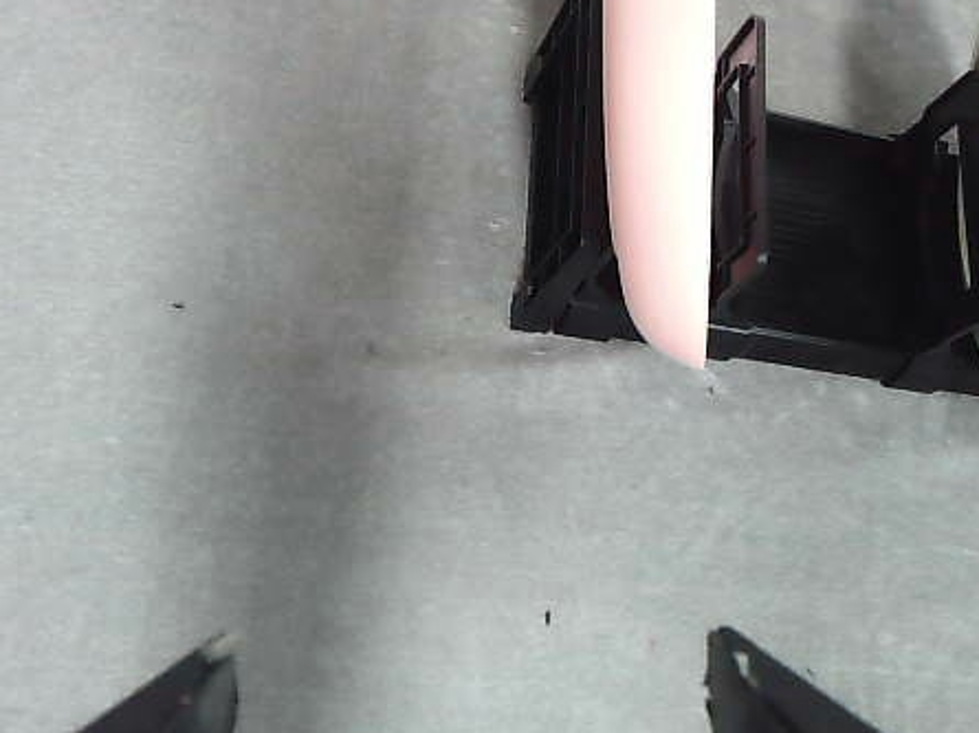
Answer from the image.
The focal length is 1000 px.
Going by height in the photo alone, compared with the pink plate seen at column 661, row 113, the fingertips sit lower.
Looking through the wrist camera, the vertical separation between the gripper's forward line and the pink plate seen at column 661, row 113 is 5.6 centimetres up.
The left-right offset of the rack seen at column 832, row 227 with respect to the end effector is 15.9 centimetres right.
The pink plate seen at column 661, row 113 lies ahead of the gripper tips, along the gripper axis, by 16.3 centimetres.
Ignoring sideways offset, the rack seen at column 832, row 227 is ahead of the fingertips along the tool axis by 34.5 centimetres.
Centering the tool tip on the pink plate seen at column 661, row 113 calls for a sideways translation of 4.7 centimetres right.
